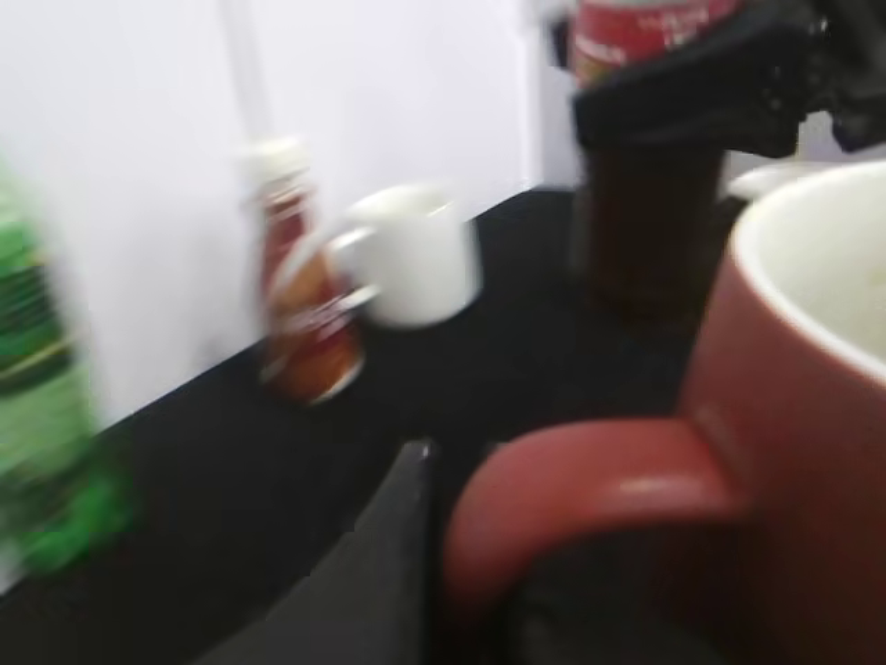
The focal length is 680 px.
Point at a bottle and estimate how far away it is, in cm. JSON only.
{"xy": [312, 347], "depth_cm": 42.1}
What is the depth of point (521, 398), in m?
0.418
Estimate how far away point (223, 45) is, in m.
0.473
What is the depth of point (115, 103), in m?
0.417
